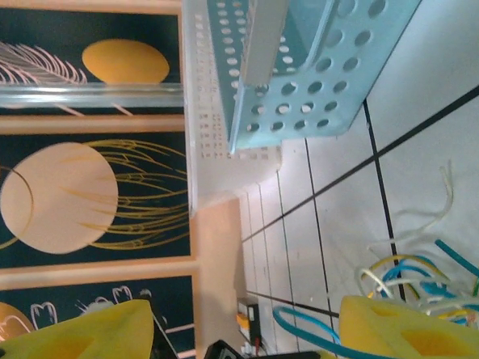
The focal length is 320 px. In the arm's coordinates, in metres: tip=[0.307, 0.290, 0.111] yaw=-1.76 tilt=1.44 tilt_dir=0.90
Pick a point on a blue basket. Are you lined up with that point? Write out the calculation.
Blue basket: at (335, 44)
Spot straight below the gripper: right of the image
Offset right in the image ≈ -0.055 m
Offset up in the image ≈ 0.110 m
Image right, in the arm's axes = (cos(yaw), sin(yaw)) = (cos(-1.76), sin(-1.76)) = (-0.188, -0.982)
Image up, in the arm's axes = (-sin(yaw), cos(yaw)) = (0.982, -0.188)
Move = offset right · image right + offset up · image up = -0.055 · (-0.188, -0.982) + 0.110 · (0.982, -0.188) = (0.118, 0.033) m
New position = tip + move = (0.307, 0.290) + (0.118, 0.033) = (0.425, 0.323) m
Length of the move = √(0.118² + 0.033²) = 0.123 m
Lined up (within 0.02 m)? 0.123 ≥ 0.02, so no
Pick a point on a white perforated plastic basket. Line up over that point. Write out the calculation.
White perforated plastic basket: at (218, 173)
Spot straight below the gripper: right of the image
Offset right in the image ≈ -0.245 m
Offset up in the image ≈ 0.065 m
Image right, in the arm's axes = (cos(yaw), sin(yaw)) = (cos(-1.76), sin(-1.76)) = (-0.188, -0.982)
Image up, in the arm's axes = (-sin(yaw), cos(yaw)) = (0.982, -0.188)
Move = offset right · image right + offset up · image up = -0.245 · (-0.188, -0.982) + 0.065 · (0.982, -0.188) = (0.110, 0.228) m
New position = tip + move = (0.307, 0.290) + (0.110, 0.228) = (0.417, 0.518) m
Length of the move = √(0.110² + 0.228²) = 0.253 m
Lined up to begin with (within 0.02 m)? 0.253 ≥ 0.02, so no
